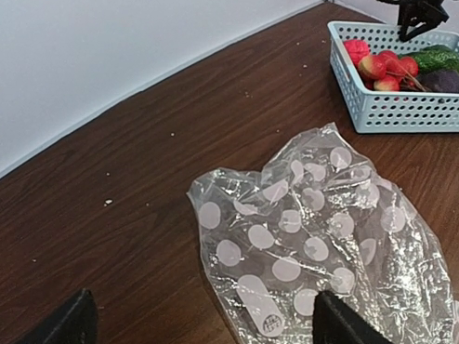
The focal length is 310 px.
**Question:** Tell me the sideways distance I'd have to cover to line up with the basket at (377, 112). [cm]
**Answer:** right: 23.6

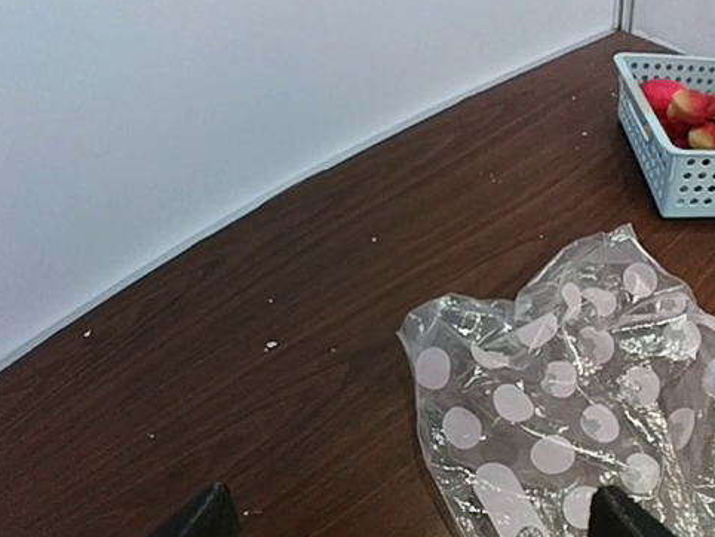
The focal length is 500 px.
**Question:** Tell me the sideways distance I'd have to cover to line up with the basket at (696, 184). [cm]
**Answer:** right: 25.5

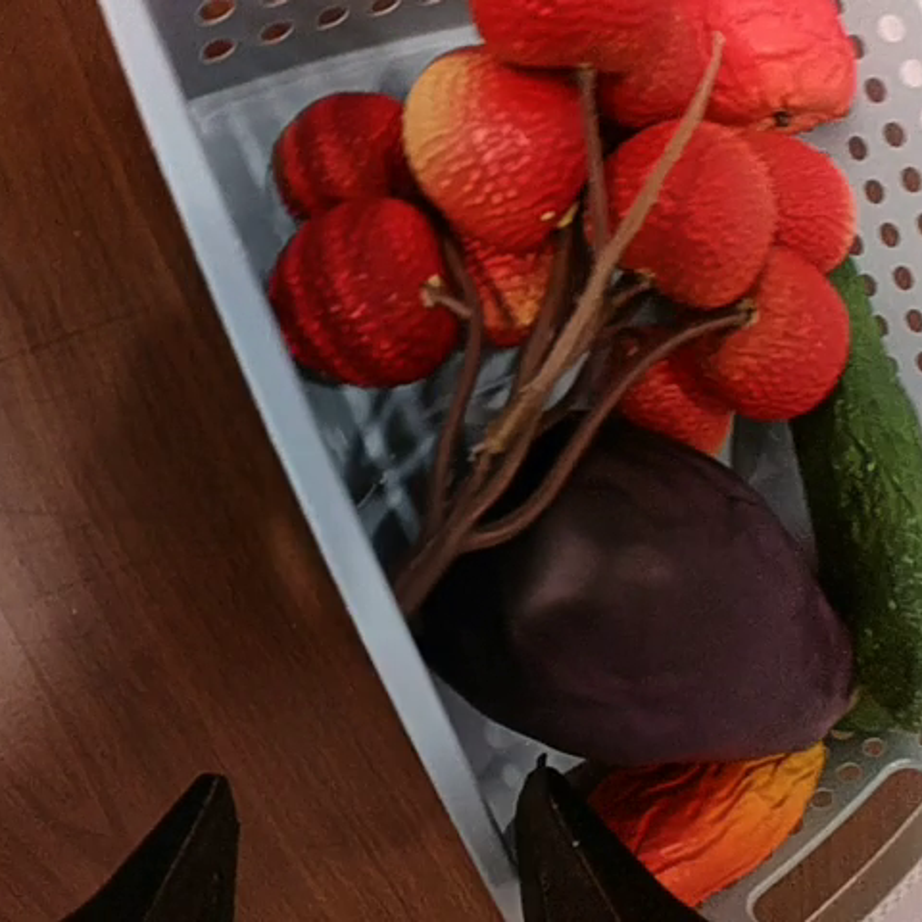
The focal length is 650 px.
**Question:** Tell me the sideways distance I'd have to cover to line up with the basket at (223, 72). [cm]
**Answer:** left: 3.7

